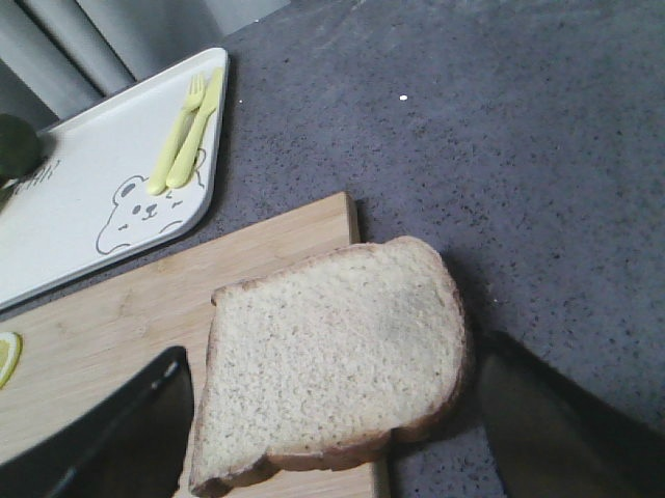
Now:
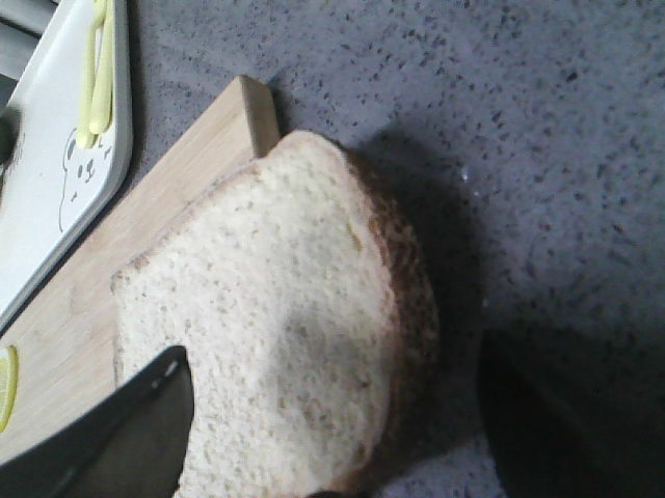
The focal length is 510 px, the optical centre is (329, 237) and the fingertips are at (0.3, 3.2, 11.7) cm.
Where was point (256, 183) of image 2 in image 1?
[370, 256]
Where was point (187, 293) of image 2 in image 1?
[297, 310]
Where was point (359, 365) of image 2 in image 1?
[436, 364]
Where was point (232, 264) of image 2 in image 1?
[343, 298]
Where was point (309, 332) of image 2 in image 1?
[401, 343]
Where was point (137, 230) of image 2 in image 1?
[220, 266]
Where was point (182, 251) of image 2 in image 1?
[296, 284]
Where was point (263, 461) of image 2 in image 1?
[355, 412]
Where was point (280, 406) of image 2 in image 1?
[373, 381]
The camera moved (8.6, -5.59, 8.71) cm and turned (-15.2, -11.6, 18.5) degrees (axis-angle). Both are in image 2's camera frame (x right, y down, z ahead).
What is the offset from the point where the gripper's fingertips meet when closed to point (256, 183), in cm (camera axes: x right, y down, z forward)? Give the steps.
Match in image 1: (370, 256)
Lens distortion: small
Corrected for the turn = (370, 256) rotated by (15.2, 11.6, -18.5) degrees = (460, 86)
Parallax in x = 460 - 256 = 204 px
Pixels from centre = 460 - 329 = 131 px
Depth = (focal length × move right - pixels from centre × move ahead) / parallax = (510 × 8.6 - 131 × 8.71) / 204 = (4386 - 1141.01) / 204 = 3244.99 / 204 = 15.9 cm
Right of the camera = (x - centre x) × depth / focal length = (256 - 329) × 15.9 / 510 = -2.3 cm
Down from the camera = (y - centre y) × depth / focal length = (183 - 237) × 15.9 / 510 = -1.7 cm
From the fingertips = (right, down, depth) - fingertips = (-2.3, -1.7, 15.9) - (0.3, 3.2, 11.7) = (-2.6, -4.9, 4.2) cm
Is that point where the fingertips would close? no
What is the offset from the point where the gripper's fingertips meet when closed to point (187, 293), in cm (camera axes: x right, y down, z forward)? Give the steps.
Match in image 1: (297, 310)
Lens distortion: small
Corrected for the turn = (297, 310) rotated by (15.2, 11.6, -18.5) degrees = (403, 165)
Parallax in x = 403 - 187 = 216 px
Pixels from centre = 403 - 329 = 74 px
Depth = (focal length × move right - pixels from centre × move ahead) / parallax = (510 × 8.6 - 74 × 8.71) / 216 = (4386 - 644.54) / 216 = 3741.46 / 216 = 17.3 cm
Right of the camera = (x - centre x) × depth / focal length = (187 - 329) × 17.3 / 510 = -4.8 cm
Down from the camera = (y - centre y) × depth / focal length = (293 - 237) × 17.3 / 510 = 1.9 cm
From the fingertips = (right, down, depth) - fingertips = (-4.8, 1.9, 17.3) - (0.3, 3.2, 11.7) = (-5.1, -1.3, 5.6) cm
Is that point where the fingertips would close? no
